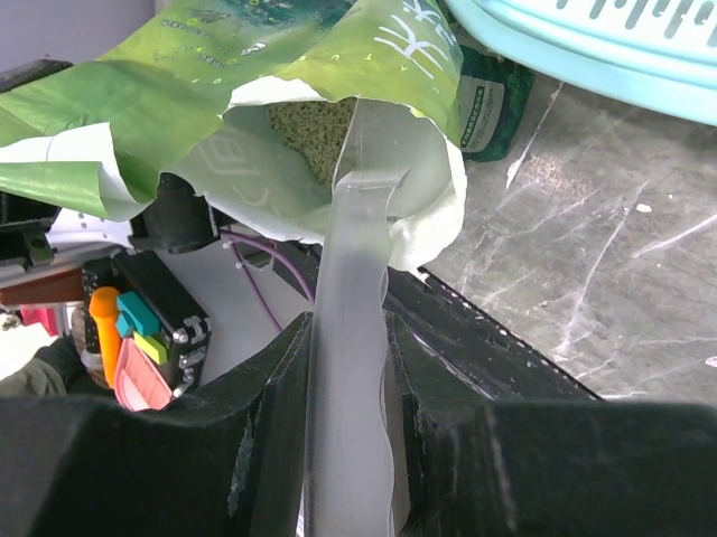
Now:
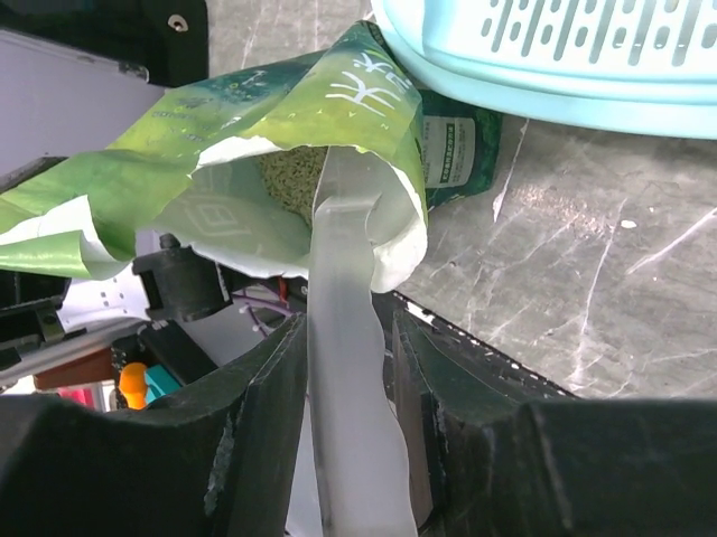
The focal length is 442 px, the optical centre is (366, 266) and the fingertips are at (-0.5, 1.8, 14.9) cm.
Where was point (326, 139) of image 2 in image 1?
[376, 92]
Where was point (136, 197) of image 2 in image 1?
[160, 131]
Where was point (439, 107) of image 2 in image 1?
[474, 68]
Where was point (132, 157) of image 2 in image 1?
[145, 75]
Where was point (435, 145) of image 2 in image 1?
[463, 106]
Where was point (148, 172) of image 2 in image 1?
[172, 103]
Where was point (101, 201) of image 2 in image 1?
[119, 130]
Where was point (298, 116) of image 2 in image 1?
[343, 59]
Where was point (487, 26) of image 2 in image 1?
out of view
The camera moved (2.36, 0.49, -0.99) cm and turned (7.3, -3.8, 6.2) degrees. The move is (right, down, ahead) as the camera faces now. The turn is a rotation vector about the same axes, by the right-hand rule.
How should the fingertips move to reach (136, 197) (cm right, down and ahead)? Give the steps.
Match in image 1: (160, 131)
Lens distortion: small
With the camera's turn undone = (160, 131) rotated by (-7.3, 3.8, -6.2) degrees = (190, 213)
Disparity in x = 190 - 136 = 54 px
Pixels from centre = 190 - 366 = -176 px
Depth = (focal length * move right - pixels from centre * move ahead) / disparity = (442 * 2.36 - (-176) * (-0.99)) / 54 = (1043.12 - 174.24) / 54 = 868.88 / 54 = 16.1 cm
Right of the camera = (x - centre x) * depth / focal length = (136 - 366) * 16.1 / 442 = -8.4 cm
Down from the camera = (y - centre y) * depth / focal length = (197 - 266) * 16.1 / 442 = -2.5 cm
From the fingertips = (right, down, depth) - fingertips = (-8.4, -2.5, 16.1) - (-0.5, 1.8, 14.9) = (-7.9, -4.3, 1.2) cm
Is that point where the fingertips would close? no
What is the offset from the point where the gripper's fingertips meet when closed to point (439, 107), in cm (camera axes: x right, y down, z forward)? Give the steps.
Match in image 1: (474, 68)
Lens distortion: small
With the camera's turn undone = (474, 68) rotated by (-7.3, 3.8, -6.2) degrees = (481, 118)
Disparity in x = 481 - 439 = 42 px
Pixels from centre = 481 - 366 = 115 px
Depth = (focal length * move right - pixels from centre * move ahead) / disparity = (442 * 2.36 - 115 * (-0.99)) / 42 = (1043.12 - (-113.85)) / 42 = 1156.97 / 42 = 27.5 cm
Right of the camera = (x - centre x) * depth / focal length = (439 - 366) * 27.5 / 442 = 4.5 cm
Down from the camera = (y - centre y) * depth / focal length = (107 - 266) * 27.5 / 442 = -9.9 cm
From the fingertips = (right, down, depth) - fingertips = (4.5, -9.9, 27.5) - (-0.5, 1.8, 14.9) = (5.0, -11.7, 12.6) cm
Is that point where the fingertips would close? no
